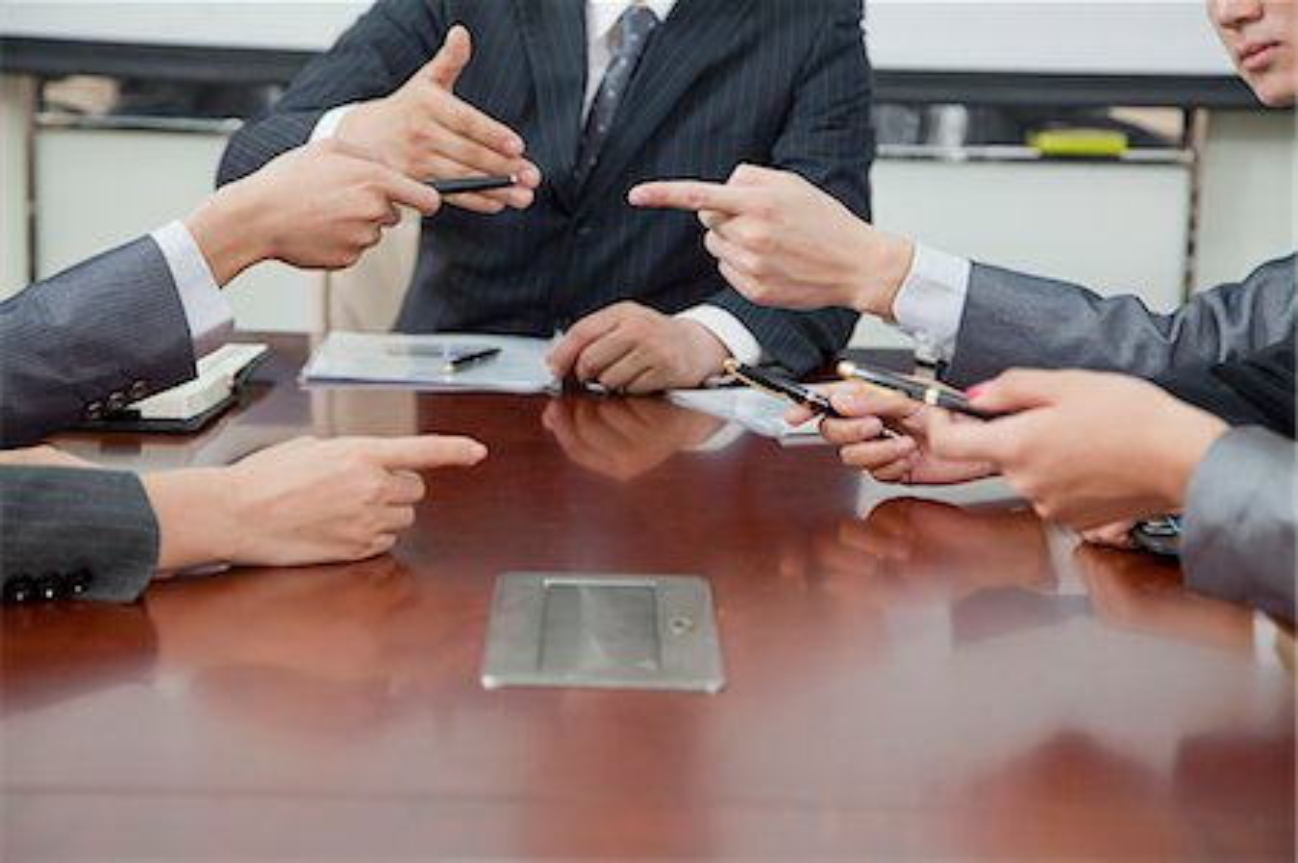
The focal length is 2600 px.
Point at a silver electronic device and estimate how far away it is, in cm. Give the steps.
Position in the image: (604, 633)
Edge pixels: (491, 630), (716, 636)
Span in pixels = sqrt((716 - 491)^2 + (636 - 630)^2) = 225 px
Physical span: about 16.1 cm
Distance from the camera = focal length * physical span / span in pixels = 2600 * 16.1 / 225 = 186.0 cm
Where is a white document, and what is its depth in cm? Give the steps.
Position in the image: (431, 362)
Edge pixels: (310, 362), (549, 370)
Span in pixels = sqrt((549 - 310)^2 + (370 - 362)^2) = 239 px
Physical span: about 25.4 cm
Distance from the camera = focal length * physical span / span in pixels = 2600 * 25.4 / 239 = 276.3 cm
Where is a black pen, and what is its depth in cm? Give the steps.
Position in the image: (915, 391)
Edge pixels: (837, 368), (1005, 414)
Span in pixels = sqrt((1005 - 837)^2 + (414 - 368)^2) = 174 px
Physical span: about 13.3 cm
Distance from the camera = focal length * physical span / span in pixels = 2600 * 13.3 / 174 = 198.7 cm
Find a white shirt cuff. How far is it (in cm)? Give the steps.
Position in the image: (194, 290)
Edge pixels: (171, 223), (217, 347)
Span in pixels = sqrt((217 - 171)^2 + (347 - 223)^2) = 132 px
Physical span: about 11.4 cm
Distance from the camera = focal length * physical span / span in pixels = 2600 * 11.4 / 132 = 224.5 cm
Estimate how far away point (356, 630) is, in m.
1.846
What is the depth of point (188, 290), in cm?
223.5
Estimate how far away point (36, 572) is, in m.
1.877
